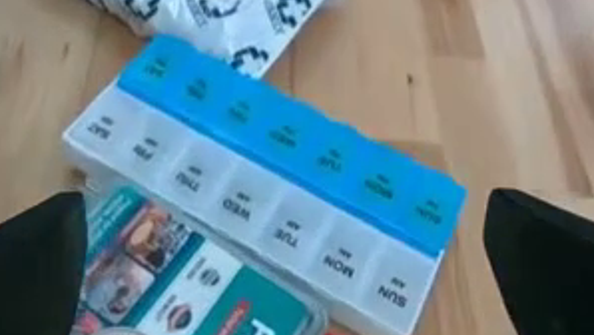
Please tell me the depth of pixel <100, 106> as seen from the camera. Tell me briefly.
Pixel <100, 106> is at a depth of 0.320 m.
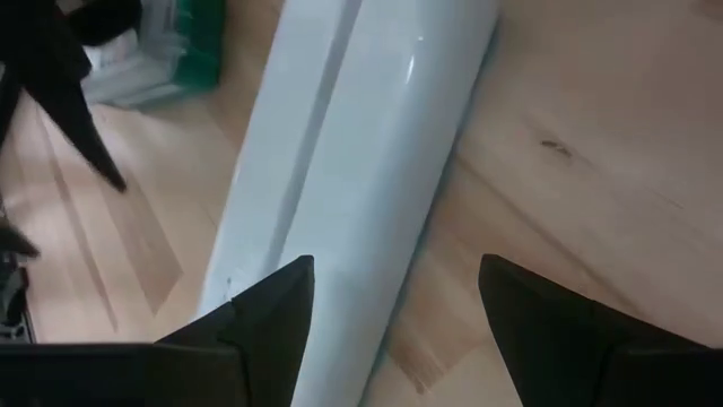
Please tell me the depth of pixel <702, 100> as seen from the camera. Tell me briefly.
Pixel <702, 100> is at a depth of 0.106 m.
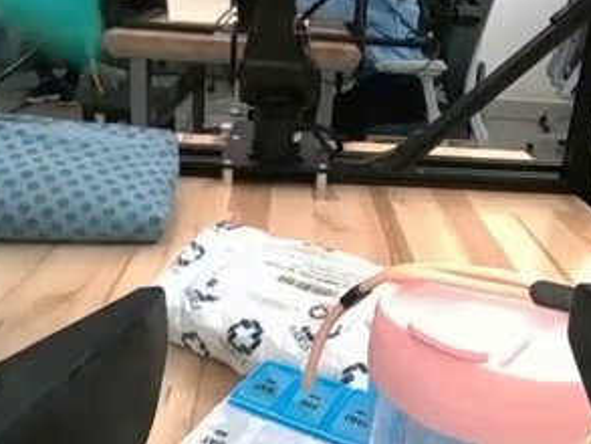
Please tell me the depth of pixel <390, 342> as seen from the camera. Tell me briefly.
Pixel <390, 342> is at a depth of 0.228 m.
